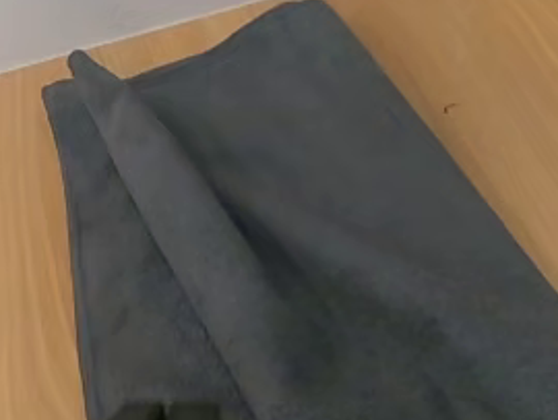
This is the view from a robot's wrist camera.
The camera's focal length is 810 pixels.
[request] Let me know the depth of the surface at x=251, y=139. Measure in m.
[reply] It's 0.447 m away.
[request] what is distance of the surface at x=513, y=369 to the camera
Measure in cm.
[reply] Approximately 33.1 cm.
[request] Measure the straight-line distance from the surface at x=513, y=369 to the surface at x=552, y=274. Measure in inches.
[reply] Approximately 2.5 in.
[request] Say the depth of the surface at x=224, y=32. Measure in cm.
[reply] Its depth is about 53.4 cm.
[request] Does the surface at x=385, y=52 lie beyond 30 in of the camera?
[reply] No
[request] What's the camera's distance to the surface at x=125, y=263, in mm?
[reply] Depth: 404 mm.
